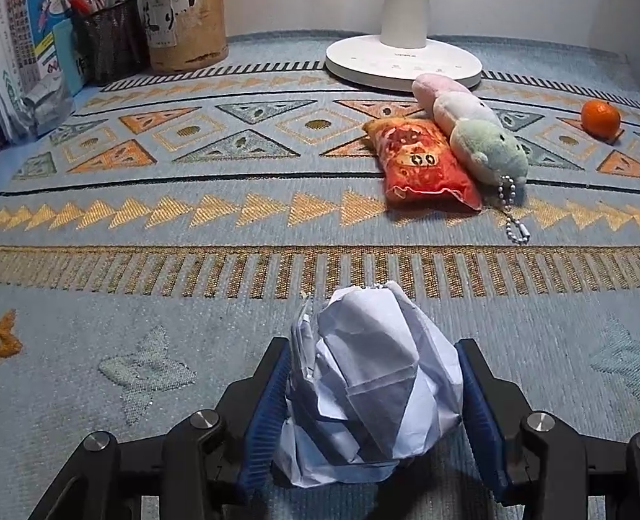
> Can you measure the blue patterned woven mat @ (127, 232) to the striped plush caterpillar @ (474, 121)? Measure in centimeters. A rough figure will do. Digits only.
20
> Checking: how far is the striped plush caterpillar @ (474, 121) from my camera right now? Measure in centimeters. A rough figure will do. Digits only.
19
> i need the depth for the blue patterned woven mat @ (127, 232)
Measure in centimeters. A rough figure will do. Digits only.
19
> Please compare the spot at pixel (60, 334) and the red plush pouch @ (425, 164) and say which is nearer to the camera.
spot at pixel (60, 334)
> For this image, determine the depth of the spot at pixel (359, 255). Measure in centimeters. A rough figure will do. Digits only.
17
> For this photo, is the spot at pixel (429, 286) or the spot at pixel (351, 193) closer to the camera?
spot at pixel (429, 286)
